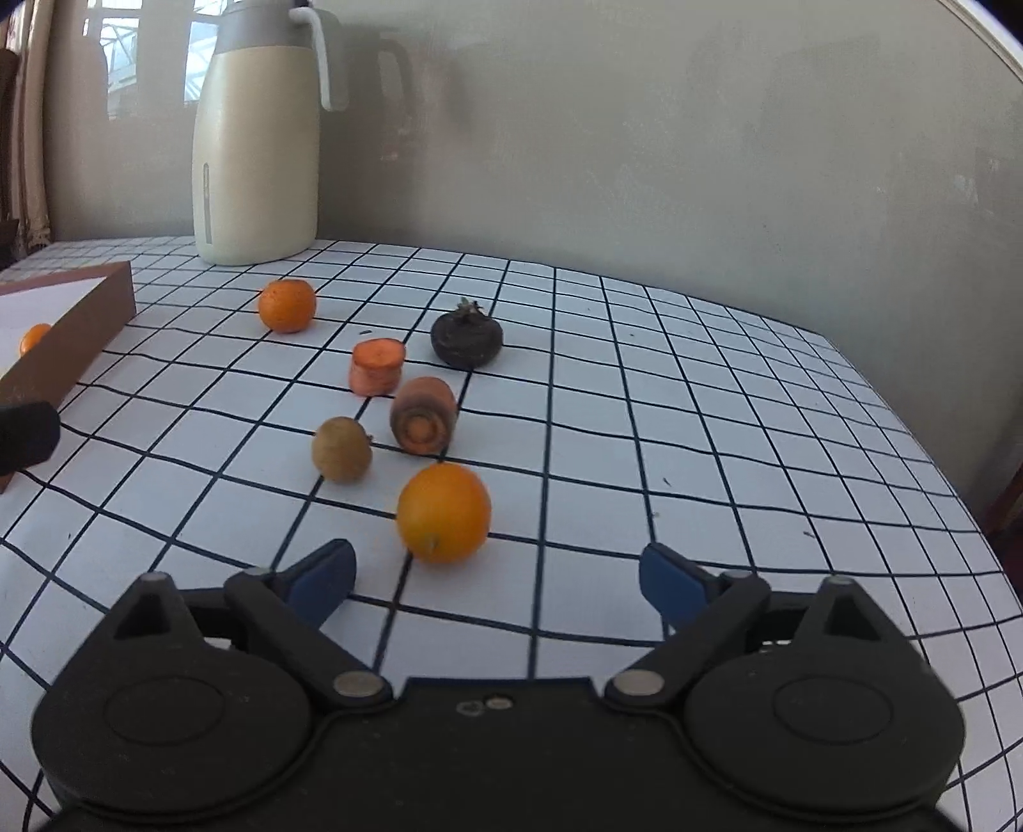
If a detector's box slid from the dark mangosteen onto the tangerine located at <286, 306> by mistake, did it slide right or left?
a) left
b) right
a
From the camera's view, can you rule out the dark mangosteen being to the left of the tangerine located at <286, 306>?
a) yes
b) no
a
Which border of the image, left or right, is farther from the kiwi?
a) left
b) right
b
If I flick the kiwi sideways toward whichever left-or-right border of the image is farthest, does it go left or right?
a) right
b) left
a
